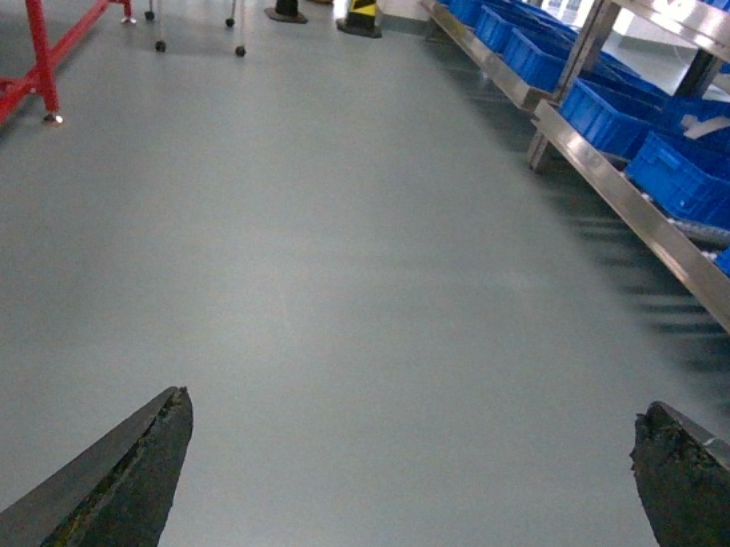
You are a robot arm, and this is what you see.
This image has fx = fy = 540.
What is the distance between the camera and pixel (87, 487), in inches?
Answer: 2.8 in
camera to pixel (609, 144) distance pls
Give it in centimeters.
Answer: 205.8 cm
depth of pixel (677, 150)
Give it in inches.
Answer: 79.2 in
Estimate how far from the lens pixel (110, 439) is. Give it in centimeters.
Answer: 8.0 cm
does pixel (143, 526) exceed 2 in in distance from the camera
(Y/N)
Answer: Y
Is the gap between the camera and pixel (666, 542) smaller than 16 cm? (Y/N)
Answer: Y
